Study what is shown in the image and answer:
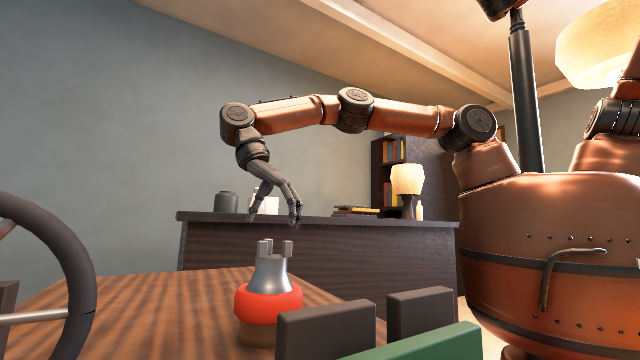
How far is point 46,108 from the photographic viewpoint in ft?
7.052

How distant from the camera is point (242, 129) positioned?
1.591 ft

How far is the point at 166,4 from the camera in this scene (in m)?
2.597

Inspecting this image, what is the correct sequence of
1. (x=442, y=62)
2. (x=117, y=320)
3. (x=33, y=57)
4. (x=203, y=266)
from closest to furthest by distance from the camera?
(x=117, y=320)
(x=203, y=266)
(x=33, y=57)
(x=442, y=62)

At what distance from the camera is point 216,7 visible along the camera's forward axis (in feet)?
8.573

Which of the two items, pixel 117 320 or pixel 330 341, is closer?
pixel 330 341

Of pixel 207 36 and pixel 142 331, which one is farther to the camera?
pixel 207 36

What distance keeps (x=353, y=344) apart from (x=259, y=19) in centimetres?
328.6

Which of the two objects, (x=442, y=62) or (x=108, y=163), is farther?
(x=442, y=62)

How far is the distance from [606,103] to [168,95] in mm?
3161

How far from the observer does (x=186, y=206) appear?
2.603 meters

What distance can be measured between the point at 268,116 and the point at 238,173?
2538 millimetres

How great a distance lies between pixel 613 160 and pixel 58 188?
330.3 cm

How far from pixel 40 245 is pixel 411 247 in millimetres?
3047

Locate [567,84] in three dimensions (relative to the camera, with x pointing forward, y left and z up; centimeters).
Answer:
(356.6, -356.3, 137.5)

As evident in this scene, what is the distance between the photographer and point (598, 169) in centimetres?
56.2

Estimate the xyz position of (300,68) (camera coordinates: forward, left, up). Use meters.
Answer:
(3.531, 0.278, 1.589)

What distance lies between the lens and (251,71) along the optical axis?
10.330 ft

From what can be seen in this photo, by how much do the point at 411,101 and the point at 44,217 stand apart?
490.7cm

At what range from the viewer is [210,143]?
2798 mm

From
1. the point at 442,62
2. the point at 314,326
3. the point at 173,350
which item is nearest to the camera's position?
the point at 314,326

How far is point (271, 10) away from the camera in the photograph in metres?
2.627

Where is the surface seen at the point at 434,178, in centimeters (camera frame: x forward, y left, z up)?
(358.9, -165.9, 2.2)
